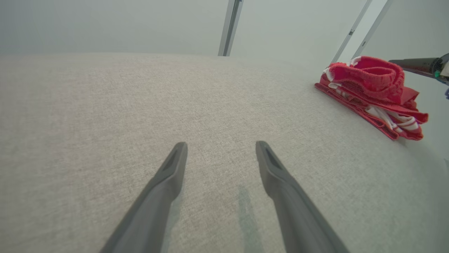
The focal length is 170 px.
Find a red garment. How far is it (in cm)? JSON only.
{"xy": [368, 80], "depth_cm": 26.0}
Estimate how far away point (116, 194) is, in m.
0.103
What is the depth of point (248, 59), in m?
0.409
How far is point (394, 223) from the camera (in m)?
0.153
